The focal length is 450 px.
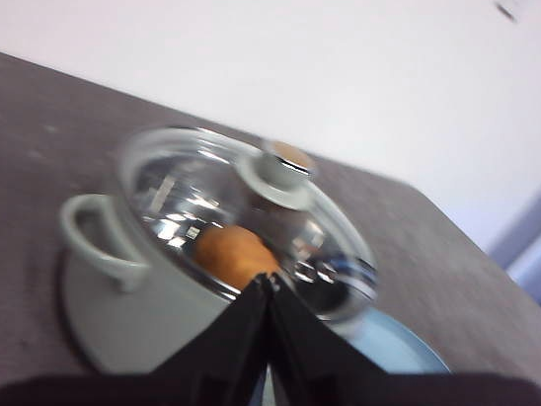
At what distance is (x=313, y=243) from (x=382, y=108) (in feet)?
2.37

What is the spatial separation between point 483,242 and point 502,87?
2.301ft

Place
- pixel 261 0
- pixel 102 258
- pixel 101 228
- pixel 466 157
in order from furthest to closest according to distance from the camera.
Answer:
pixel 466 157, pixel 261 0, pixel 101 228, pixel 102 258

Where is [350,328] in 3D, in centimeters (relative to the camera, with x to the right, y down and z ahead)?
(5.8, 9.0, 32.4)

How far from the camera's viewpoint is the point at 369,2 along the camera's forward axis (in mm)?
875

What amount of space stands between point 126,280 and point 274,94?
717mm

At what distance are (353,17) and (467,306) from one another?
578 millimetres

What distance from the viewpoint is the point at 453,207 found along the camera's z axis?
144.7 cm

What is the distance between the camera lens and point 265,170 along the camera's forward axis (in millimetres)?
346

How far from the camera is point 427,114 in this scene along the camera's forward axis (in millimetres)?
1125

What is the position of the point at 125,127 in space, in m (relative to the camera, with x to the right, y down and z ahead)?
(-0.222, -0.116, 0.687)

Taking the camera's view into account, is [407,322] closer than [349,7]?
Yes

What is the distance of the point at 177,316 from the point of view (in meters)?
0.28

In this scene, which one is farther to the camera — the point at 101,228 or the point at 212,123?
the point at 212,123

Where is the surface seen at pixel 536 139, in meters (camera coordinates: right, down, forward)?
(0.802, -0.191, 1.363)

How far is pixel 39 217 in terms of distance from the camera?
445mm

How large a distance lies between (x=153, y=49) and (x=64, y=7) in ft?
0.49

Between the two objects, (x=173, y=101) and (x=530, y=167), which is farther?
(x=530, y=167)

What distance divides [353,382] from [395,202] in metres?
1.02

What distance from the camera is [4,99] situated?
58.9 cm

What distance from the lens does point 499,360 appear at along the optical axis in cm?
65.9

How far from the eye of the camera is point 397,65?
99.6cm

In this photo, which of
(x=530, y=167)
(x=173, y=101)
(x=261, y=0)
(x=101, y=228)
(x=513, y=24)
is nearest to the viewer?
(x=101, y=228)
